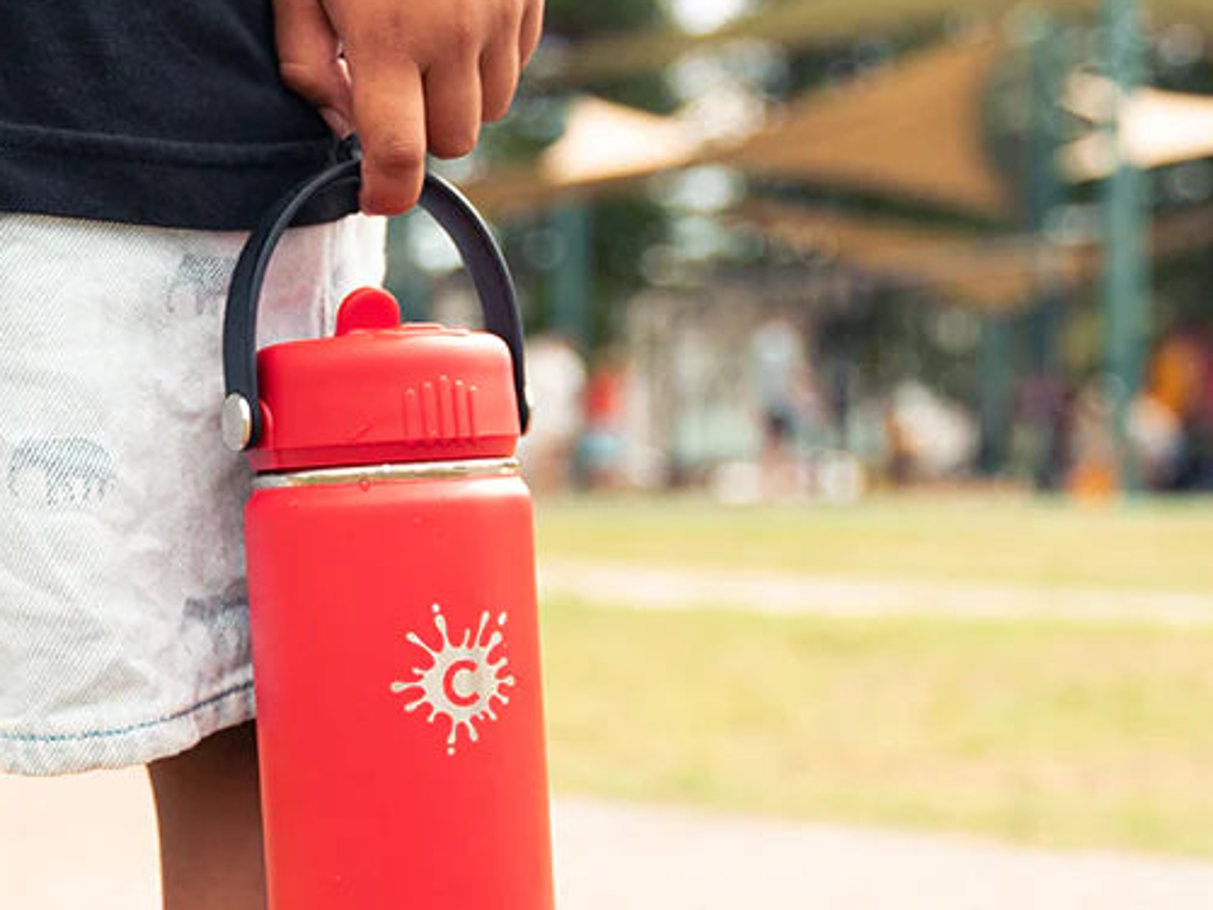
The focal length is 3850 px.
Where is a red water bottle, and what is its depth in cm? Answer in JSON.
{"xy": [400, 746], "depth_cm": 99.5}
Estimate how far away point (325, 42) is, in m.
1.058
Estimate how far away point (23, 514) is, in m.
1.041
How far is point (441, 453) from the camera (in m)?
1.009
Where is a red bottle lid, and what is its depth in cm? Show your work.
Location: (383, 393)
Endpoints: (262, 400), (512, 383)
Size in the image = sqrt((512 - 262)^2 + (400 - 383)^2) = 251 px
Physical size: about 6.5 cm
Distance from the camera = focal length * physical size / size in the image = 3850 * 6.5 / 251 = 99.7 cm
